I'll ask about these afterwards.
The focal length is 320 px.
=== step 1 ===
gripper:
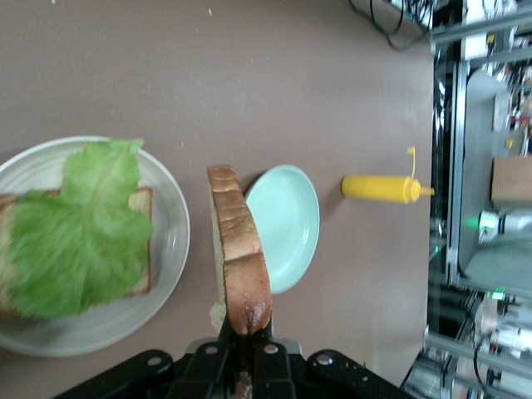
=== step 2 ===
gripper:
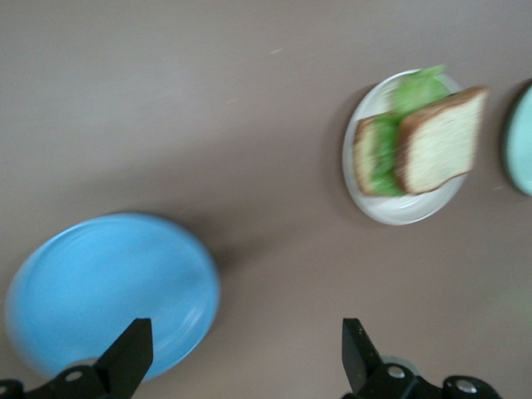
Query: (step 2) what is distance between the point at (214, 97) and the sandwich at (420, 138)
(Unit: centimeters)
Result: 23.4
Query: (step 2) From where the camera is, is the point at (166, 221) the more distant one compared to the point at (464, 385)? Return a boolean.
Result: true
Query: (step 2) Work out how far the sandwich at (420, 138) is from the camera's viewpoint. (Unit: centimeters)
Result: 36.0
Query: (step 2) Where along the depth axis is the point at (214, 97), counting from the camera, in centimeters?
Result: 35.4
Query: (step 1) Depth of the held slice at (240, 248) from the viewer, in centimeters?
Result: 14.6
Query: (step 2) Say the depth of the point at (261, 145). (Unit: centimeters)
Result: 38.2
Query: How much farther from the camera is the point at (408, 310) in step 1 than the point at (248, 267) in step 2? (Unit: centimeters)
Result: 74.7
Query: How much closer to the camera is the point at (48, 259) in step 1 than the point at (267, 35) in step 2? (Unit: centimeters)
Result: 9.4
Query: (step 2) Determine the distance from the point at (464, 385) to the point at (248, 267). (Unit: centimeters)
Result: 32.9
